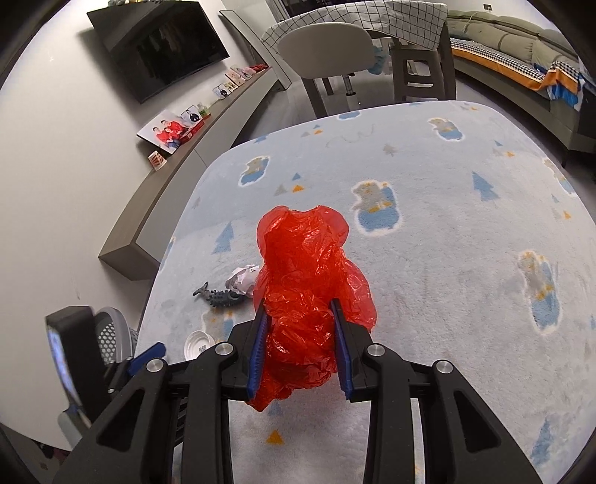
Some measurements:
The pale blue rug located at x=447, y=261 is how far from point x=233, y=409?
24.6 cm
how far away is point x=227, y=66 from the camera in this shot
165.3 cm
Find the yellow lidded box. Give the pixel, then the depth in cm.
I don't see the yellow lidded box anywhere in the frame.
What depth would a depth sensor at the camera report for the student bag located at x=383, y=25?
I'd need a view that shows the student bag, and this one doesn't.
What's the z-distance of the crumpled red plastic bag from the camera?
11.0 cm
Need the farther of point x=221, y=75 and point x=405, y=99 from the camera.
point x=221, y=75
